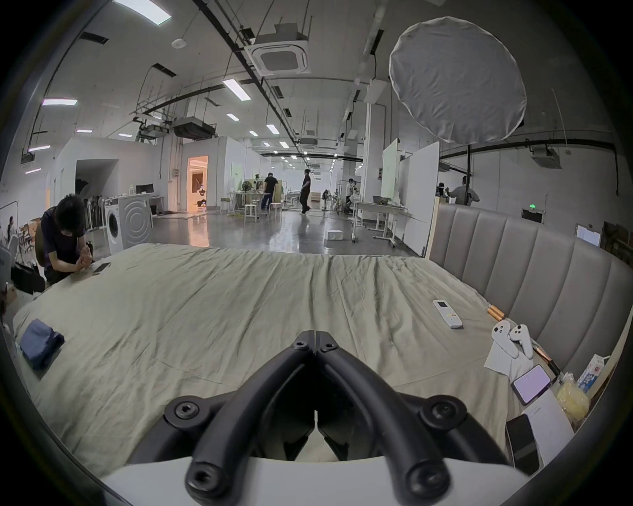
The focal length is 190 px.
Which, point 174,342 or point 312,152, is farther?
point 312,152

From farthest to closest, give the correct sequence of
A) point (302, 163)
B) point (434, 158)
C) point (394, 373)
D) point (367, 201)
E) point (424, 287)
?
point (302, 163)
point (367, 201)
point (434, 158)
point (424, 287)
point (394, 373)

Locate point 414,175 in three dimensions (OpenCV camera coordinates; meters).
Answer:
(1.751, -1.396, 2.861)

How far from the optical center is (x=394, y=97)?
450.8 cm

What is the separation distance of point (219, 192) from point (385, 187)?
227.17 inches

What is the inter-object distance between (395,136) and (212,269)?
21.352 feet

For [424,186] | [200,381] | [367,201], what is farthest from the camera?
[367,201]

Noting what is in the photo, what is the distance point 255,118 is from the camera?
5.971 meters

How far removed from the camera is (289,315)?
0.472 meters

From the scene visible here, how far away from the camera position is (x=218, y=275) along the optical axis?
2.135 feet

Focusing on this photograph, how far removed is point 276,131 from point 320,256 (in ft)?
25.048

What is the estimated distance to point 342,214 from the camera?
660.6cm

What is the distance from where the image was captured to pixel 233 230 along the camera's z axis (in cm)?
375.4

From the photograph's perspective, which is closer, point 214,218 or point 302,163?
point 214,218

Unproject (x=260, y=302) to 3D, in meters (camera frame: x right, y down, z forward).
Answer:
(-0.162, 0.143, 0.514)

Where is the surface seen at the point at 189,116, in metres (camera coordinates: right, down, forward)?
(-4.766, -5.137, 4.649)

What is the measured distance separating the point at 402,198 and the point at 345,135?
4.677 m

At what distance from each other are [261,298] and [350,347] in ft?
0.986

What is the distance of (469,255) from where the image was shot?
657 mm

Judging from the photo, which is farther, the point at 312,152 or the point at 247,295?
the point at 312,152

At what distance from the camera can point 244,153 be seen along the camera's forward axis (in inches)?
268.22

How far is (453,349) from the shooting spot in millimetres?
340

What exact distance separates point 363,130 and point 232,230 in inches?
233.46
